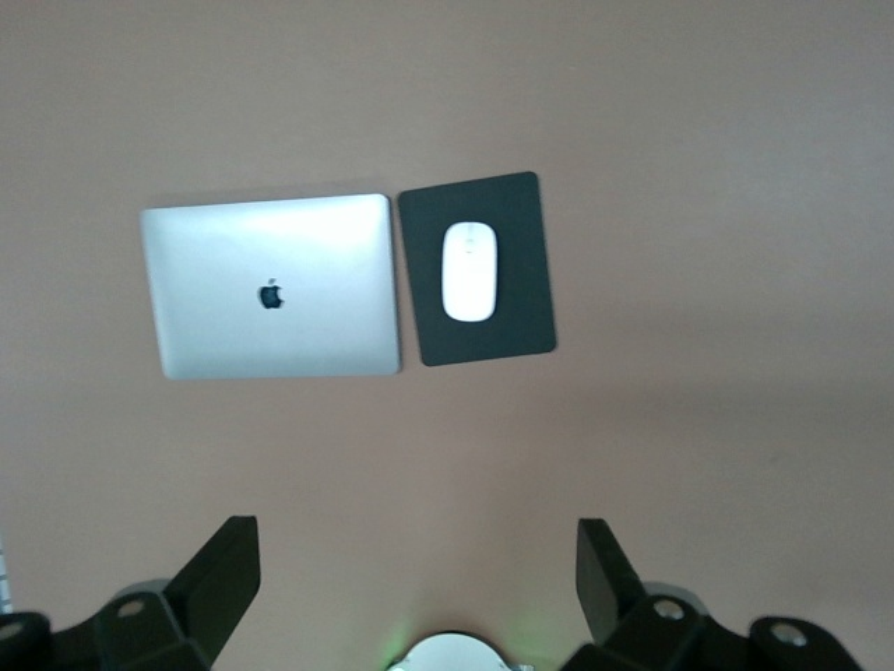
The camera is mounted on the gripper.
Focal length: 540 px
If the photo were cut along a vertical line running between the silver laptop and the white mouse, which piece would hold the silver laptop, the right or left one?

left

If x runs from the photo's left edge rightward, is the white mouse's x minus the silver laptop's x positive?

yes

